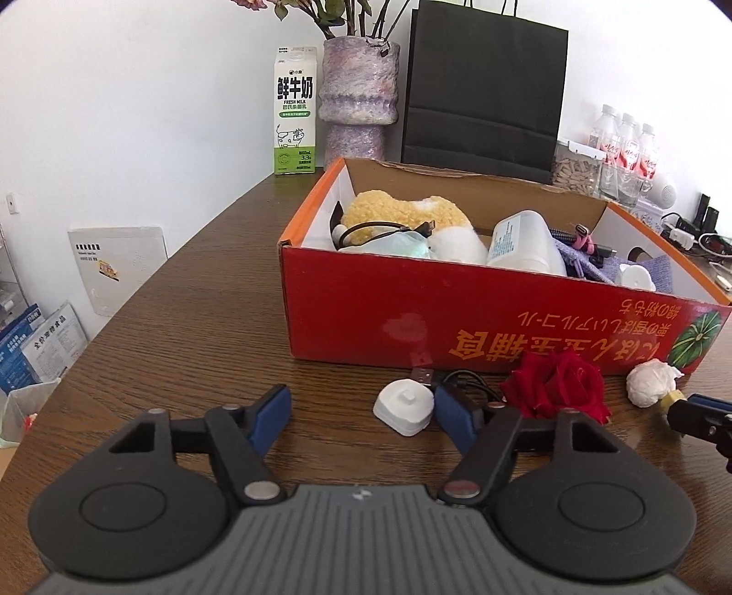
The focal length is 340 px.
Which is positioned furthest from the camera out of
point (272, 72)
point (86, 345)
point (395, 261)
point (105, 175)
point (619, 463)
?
point (86, 345)

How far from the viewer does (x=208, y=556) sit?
0.038 meters

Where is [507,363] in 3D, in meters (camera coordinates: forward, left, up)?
(0.181, -0.082, -0.032)

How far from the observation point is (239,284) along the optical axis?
260 mm

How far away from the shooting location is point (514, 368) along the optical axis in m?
0.183

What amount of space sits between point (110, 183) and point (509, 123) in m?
0.932

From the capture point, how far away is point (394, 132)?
55.1 centimetres

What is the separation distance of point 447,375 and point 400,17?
607 mm

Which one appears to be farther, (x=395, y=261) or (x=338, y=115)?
(x=338, y=115)

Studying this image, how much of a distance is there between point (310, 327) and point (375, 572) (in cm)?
14.2

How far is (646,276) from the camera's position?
0.697ft

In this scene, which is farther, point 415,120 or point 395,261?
point 415,120

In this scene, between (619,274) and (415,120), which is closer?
(619,274)

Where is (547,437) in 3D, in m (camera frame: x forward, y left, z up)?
(0.086, -0.055, -0.039)

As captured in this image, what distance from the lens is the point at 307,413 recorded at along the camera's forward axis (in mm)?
165

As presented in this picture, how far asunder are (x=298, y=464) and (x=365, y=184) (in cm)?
29.3

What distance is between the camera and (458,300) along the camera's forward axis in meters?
0.156

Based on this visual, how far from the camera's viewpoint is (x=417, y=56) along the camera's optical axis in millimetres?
422

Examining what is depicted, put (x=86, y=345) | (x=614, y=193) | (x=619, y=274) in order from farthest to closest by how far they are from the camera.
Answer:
(x=86, y=345)
(x=614, y=193)
(x=619, y=274)

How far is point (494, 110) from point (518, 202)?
22.7cm

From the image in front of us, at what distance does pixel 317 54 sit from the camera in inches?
18.44

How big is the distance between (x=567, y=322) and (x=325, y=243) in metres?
0.150

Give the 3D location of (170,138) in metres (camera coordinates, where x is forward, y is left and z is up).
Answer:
(0.617, 0.436, 0.380)
